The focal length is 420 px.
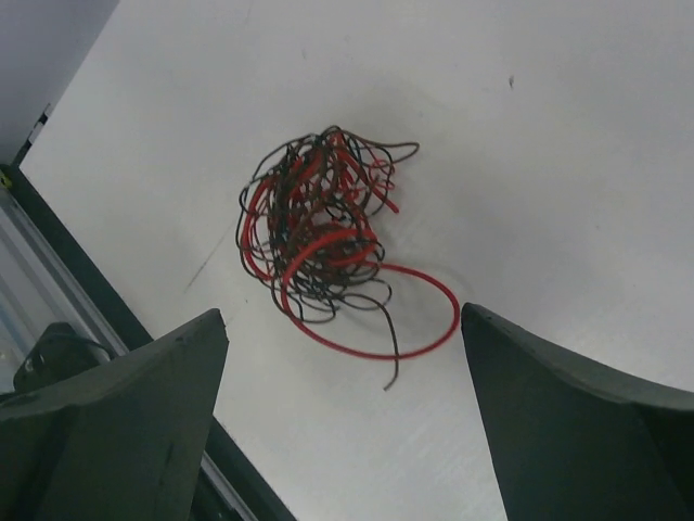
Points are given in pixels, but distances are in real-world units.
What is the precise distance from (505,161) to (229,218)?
0.18m

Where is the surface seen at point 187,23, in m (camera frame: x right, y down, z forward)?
(-0.118, -0.178, 0.307)

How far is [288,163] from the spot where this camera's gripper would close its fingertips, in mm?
99

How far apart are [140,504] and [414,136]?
0.708 feet

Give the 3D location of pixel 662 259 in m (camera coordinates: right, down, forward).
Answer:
(0.149, -0.003, 0.199)

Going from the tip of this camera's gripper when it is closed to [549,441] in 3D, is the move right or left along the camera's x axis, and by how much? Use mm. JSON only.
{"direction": "right", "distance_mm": 43}

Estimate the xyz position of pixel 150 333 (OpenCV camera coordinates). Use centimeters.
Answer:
(-14.2, 4.8, 30.1)

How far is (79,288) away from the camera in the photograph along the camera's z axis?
1.095 feet

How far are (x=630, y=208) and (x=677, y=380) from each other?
0.272 ft

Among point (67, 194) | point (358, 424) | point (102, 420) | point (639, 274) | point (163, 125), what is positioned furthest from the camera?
point (67, 194)

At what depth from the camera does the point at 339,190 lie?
8.73 inches

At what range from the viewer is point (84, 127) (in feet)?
1.11

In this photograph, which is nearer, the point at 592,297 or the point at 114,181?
the point at 592,297

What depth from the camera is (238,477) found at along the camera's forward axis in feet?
0.89

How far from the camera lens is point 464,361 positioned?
0.744 ft

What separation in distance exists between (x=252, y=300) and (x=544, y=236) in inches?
6.97

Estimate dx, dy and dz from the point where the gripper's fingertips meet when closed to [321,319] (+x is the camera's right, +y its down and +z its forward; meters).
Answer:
(-0.015, 0.015, 0.107)

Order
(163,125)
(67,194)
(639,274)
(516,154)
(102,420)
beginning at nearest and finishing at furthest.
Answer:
(102,420)
(639,274)
(516,154)
(163,125)
(67,194)

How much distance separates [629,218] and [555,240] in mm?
34

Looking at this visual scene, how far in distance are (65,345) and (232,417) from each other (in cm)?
14.7

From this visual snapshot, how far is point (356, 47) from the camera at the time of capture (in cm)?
25.9

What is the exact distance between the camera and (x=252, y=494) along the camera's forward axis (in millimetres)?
267

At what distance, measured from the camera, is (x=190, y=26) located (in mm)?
306

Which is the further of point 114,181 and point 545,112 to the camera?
point 114,181

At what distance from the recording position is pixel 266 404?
26.6 centimetres

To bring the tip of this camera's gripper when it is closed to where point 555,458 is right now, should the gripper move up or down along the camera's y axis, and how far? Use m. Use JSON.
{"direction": "down", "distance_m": 0.021}

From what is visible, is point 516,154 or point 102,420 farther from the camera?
point 516,154
